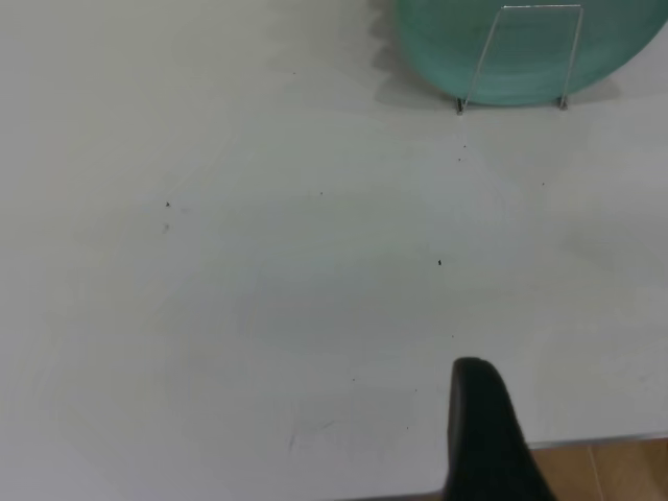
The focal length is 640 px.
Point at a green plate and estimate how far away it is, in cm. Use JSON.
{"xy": [438, 43], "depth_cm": 49.6}
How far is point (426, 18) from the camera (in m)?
0.491
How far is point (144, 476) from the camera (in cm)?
41.8
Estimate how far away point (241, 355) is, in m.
0.451
